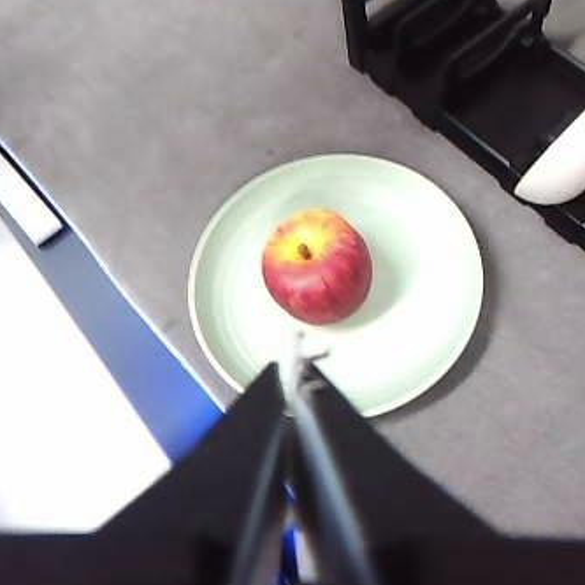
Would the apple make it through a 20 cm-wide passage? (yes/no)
yes
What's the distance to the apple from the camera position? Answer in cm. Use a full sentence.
In this image, the depth of the apple is roughly 50 cm.
